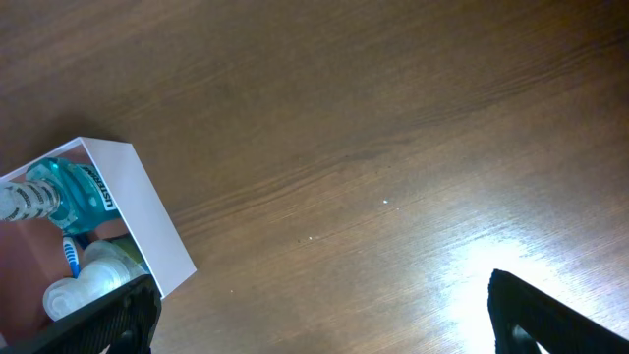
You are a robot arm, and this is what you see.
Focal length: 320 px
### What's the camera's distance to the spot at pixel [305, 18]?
41 centimeters.

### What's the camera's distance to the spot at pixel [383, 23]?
41 centimeters.

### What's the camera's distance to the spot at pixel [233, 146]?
42 centimeters.

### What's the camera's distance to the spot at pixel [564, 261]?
41 centimeters.

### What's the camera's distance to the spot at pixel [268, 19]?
41 centimeters.

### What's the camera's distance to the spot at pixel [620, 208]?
41 centimeters.

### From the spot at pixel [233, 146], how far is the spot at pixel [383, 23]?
25 centimeters.

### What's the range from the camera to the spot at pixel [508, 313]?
8 centimeters.

